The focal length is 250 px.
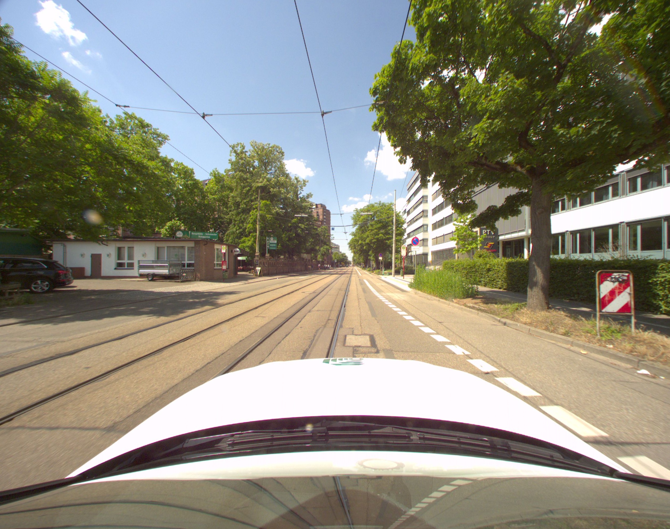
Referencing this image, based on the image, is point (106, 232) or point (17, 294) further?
point (106, 232)

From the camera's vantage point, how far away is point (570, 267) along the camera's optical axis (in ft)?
32.5

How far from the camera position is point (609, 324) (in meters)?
6.00

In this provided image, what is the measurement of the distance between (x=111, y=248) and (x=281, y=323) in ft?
75.1

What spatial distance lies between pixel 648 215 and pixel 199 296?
80.7 ft

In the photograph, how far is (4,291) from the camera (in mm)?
9798

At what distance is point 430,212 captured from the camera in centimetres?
5384

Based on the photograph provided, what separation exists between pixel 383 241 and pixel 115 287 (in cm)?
3134

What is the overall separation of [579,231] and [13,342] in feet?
91.4

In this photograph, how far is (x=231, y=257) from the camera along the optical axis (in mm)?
25869

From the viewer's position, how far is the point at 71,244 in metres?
21.2

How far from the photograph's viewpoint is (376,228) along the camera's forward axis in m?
39.0

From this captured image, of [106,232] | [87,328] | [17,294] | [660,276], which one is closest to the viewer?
[87,328]

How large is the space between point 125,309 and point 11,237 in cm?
2142

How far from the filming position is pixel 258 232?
32.1 m

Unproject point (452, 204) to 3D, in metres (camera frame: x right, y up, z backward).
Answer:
(5.52, 2.83, -12.29)

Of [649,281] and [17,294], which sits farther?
[17,294]

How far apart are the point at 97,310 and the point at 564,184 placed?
1405 centimetres

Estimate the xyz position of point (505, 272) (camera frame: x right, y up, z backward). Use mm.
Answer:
(9328, -536, -14100)

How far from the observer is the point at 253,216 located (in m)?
34.6

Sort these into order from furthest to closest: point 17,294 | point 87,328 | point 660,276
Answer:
1. point 17,294
2. point 660,276
3. point 87,328

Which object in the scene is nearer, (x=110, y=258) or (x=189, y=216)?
(x=110, y=258)

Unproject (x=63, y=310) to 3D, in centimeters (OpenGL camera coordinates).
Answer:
(-913, -154, -828)
